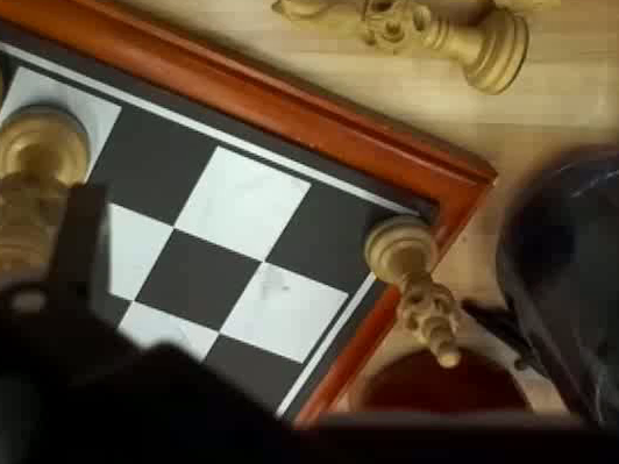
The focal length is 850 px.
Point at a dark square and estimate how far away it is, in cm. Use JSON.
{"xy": [201, 272], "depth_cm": 34.3}
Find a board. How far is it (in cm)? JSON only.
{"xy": [253, 177], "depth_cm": 32.5}
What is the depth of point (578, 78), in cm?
33.2
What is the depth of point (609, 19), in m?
0.322
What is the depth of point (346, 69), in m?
0.328
